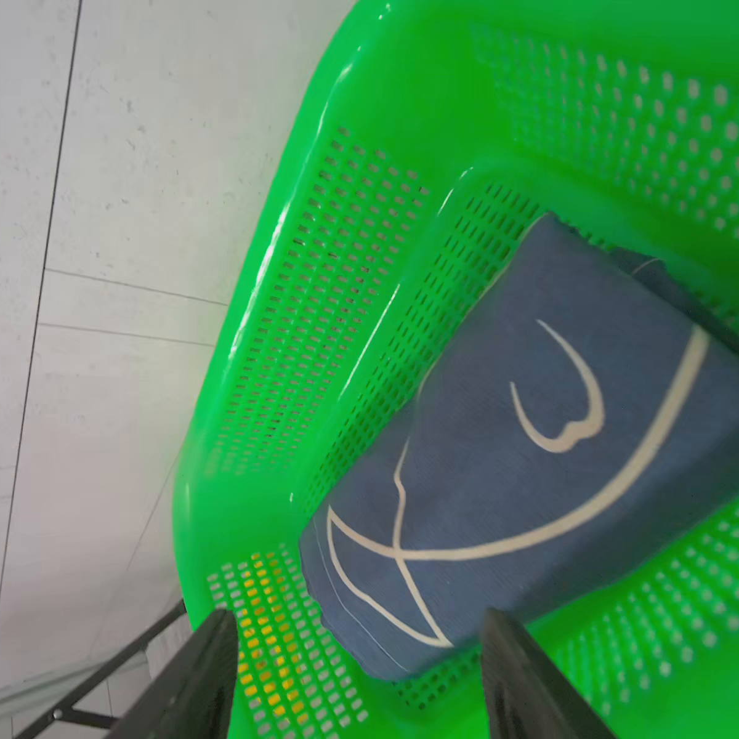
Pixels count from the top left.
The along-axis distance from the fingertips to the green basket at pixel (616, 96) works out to 10.7cm.
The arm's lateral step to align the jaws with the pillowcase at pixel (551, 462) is 7.5cm right.
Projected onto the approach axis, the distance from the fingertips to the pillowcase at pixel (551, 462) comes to 7.4cm.
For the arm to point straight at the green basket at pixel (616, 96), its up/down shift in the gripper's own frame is 10.7cm up.
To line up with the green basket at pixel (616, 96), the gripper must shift right.
